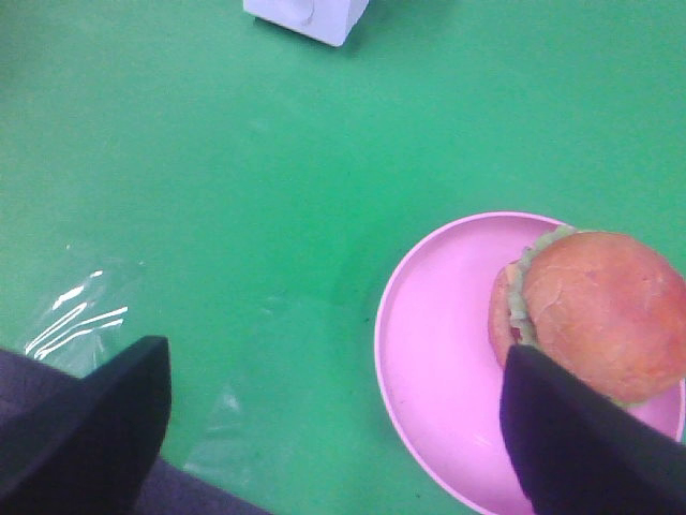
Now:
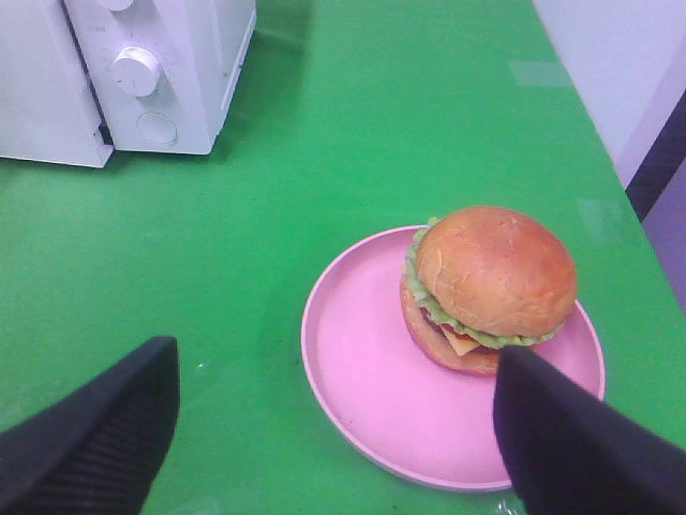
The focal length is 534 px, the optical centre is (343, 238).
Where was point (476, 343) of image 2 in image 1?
hidden
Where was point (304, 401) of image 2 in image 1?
[362, 363]
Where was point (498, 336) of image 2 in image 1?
hidden
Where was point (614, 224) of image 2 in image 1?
out of view
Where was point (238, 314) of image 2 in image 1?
[322, 248]
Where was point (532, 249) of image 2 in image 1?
[666, 322]
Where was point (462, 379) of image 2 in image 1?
hidden
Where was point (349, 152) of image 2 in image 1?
[492, 89]
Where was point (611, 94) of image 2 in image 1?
out of view
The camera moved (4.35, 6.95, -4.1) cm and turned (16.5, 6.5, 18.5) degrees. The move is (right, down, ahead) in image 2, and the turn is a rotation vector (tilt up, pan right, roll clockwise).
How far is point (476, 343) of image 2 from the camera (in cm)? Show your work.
Same point in image 1: hidden, so can't triangulate
Estimated depth ≈ 34.6 cm
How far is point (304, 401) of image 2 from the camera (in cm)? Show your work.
Same point in image 1: (362, 363)
Lens distortion: small
Without the rotation = (362, 363) rotated by (-16.5, -6.5, -18.5) degrees = (371, 535)
Shift in y = 535 - 401 = 134 px
Pixels from centre = 535 - 238 = 297 px
Depth = (focal length * move down - pixels from centre * move ahead) / shift = (534 * 6.95 - 297 * (-4.1)) / 134 = (3711.3 - (-1217.7)) / 134 = 4929 / 134 = 36.8 cm
